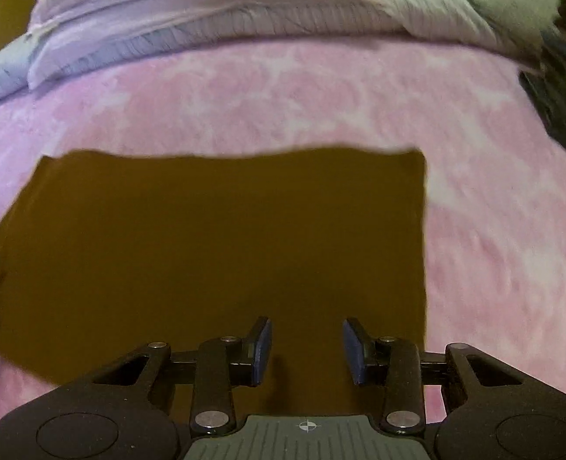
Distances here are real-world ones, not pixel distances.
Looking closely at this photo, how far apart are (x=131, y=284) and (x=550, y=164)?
0.476m

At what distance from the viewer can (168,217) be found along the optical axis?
0.271 meters

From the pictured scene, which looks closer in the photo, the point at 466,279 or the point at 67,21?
the point at 466,279

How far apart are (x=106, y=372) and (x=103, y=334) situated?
16.3 centimetres

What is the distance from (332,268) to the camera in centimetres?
23.0

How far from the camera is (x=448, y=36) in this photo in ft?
1.672

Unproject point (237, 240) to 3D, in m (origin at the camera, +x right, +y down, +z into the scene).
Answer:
(-0.035, 0.008, 0.256)

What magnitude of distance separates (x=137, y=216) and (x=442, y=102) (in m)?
0.400

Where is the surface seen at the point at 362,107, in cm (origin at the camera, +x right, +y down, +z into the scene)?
(9.7, -15.4, 38.3)

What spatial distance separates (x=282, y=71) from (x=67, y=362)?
17.96 inches

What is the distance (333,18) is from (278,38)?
0.109 meters

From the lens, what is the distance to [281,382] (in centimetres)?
16.2

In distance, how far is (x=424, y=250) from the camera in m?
0.242

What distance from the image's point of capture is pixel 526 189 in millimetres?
281

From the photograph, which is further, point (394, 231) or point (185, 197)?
point (185, 197)

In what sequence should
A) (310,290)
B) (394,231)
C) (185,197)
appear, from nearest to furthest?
(310,290) → (394,231) → (185,197)

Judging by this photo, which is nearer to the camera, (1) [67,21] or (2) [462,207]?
(2) [462,207]

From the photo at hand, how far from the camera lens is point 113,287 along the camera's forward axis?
9.12 inches

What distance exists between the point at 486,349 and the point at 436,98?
13.65 inches

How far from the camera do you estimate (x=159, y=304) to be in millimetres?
218

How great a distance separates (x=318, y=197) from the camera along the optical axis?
27.7 centimetres

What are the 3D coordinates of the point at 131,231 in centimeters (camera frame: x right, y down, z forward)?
(-13.1, 0.0, 26.4)

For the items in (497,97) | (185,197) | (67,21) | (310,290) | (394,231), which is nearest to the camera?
(310,290)
